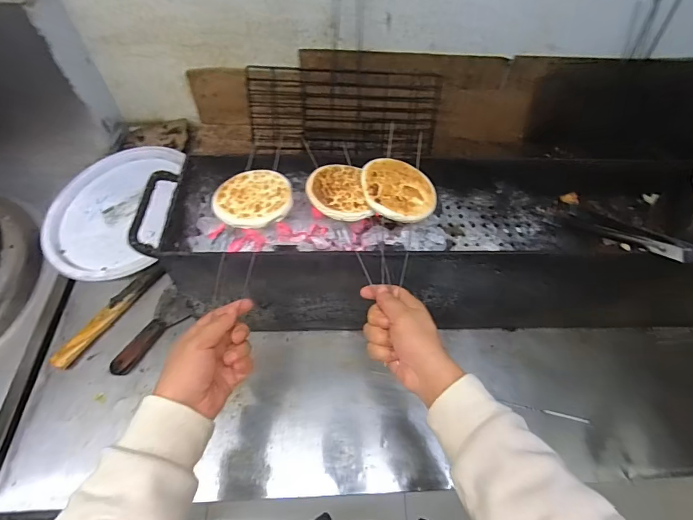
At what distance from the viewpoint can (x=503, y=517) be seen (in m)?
0.353

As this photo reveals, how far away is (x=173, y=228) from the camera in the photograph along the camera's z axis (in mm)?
588

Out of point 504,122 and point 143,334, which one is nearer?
point 143,334

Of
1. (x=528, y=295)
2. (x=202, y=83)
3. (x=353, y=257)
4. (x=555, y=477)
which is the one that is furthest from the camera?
(x=202, y=83)

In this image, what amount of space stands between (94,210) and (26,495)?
1.650ft

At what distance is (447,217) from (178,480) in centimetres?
52.8

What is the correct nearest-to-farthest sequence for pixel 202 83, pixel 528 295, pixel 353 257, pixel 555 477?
pixel 555 477
pixel 353 257
pixel 528 295
pixel 202 83

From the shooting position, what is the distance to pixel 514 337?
0.767m

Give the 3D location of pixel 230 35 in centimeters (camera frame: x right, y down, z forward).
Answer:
(-23.7, -46.2, 84.6)

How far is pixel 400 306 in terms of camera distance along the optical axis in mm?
488

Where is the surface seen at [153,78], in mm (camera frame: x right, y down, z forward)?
(-424, -402, 921)

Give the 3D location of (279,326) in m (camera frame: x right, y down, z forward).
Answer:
(-0.117, 0.116, 0.748)

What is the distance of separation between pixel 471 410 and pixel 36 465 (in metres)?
0.678

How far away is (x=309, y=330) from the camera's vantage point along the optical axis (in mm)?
745

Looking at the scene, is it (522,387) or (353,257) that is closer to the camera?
(353,257)

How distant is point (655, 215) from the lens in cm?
67.5

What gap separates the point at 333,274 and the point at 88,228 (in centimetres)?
56.8

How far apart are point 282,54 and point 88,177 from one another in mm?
484

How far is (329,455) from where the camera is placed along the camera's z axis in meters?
0.674

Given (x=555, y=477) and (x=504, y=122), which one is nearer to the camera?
(x=555, y=477)

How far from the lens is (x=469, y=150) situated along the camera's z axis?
99.4cm

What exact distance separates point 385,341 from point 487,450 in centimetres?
16.0

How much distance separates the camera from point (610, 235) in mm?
608
